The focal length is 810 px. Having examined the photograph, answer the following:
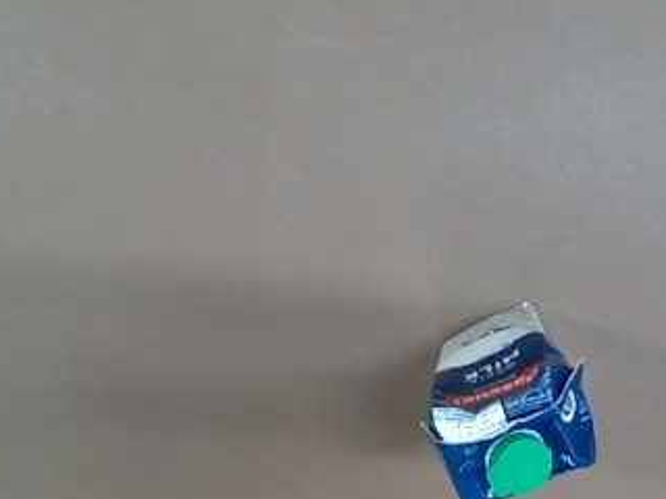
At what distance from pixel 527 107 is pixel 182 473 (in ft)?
1.239

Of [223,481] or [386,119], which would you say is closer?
[386,119]

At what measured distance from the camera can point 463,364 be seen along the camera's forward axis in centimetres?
47.6

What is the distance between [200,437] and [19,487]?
15.4 centimetres

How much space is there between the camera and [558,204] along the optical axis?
566 millimetres

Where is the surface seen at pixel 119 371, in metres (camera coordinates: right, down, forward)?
(-0.160, 0.094, 0.632)

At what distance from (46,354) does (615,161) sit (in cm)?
44.6

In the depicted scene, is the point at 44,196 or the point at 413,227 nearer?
the point at 413,227

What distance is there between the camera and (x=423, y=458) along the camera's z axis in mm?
596

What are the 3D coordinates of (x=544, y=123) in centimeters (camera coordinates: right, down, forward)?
(14.8, -8.8, 56.4)

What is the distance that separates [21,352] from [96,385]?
6.2cm

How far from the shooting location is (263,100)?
59.8 cm

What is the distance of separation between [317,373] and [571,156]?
0.243 meters

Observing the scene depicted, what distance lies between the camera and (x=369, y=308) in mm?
595

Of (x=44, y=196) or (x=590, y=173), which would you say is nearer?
(x=590, y=173)

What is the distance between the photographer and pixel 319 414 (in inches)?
23.92

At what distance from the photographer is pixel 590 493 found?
0.576 m

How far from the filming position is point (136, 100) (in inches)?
24.17

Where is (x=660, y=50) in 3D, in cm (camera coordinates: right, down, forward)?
(22.5, -13.7, 54.7)

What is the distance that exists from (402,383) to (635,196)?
0.217 metres

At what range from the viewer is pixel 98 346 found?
633 millimetres
